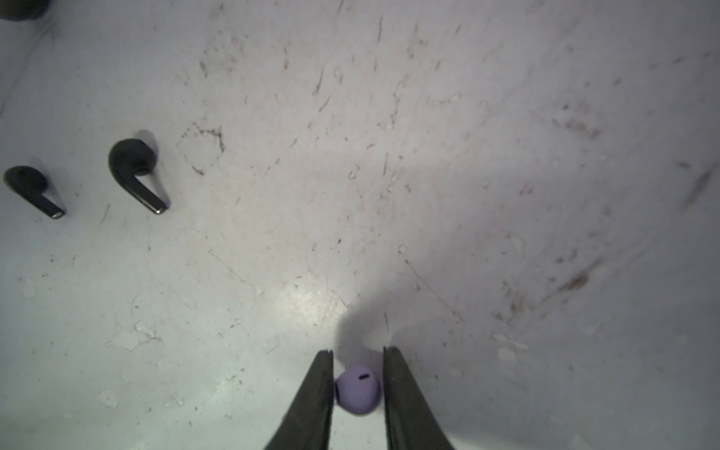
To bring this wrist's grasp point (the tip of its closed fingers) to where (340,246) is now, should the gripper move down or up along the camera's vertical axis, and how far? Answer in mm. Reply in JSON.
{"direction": "up", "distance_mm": 40}

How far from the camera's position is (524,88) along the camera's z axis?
7.6cm

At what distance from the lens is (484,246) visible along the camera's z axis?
3.30 inches

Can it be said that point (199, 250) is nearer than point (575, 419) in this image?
No

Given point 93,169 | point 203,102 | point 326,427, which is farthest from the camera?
point 93,169

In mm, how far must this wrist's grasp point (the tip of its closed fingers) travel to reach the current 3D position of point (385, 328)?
17

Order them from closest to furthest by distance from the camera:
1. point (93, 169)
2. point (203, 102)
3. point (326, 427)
point (326, 427) < point (203, 102) < point (93, 169)

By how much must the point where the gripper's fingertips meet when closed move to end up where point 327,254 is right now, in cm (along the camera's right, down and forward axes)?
(-1.0, -3.7, 0.5)

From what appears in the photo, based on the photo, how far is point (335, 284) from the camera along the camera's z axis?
0.328 ft

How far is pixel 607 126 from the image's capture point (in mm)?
71

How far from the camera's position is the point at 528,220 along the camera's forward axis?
79mm

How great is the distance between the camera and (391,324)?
9.6cm

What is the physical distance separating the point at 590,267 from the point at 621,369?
31 mm

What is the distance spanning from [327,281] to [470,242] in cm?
5.4

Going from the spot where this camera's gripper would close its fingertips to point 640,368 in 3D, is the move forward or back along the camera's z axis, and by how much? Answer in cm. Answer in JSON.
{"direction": "back", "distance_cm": 1.9}

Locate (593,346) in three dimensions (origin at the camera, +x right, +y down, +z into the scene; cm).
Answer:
(7.4, 3.7, 7.8)

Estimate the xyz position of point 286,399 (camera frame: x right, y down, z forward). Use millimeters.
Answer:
(-31, 76, 113)

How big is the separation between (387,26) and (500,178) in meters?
0.06

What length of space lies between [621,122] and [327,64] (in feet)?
0.30

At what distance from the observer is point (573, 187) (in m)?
0.07

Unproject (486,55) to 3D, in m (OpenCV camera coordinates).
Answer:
(0.040, -0.047, 0.077)

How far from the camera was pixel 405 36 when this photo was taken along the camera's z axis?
83 millimetres

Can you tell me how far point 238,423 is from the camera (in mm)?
122

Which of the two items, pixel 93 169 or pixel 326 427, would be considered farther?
pixel 93 169

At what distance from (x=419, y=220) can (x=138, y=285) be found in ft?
0.48

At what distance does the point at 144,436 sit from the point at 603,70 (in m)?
0.26

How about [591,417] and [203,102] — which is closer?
[591,417]
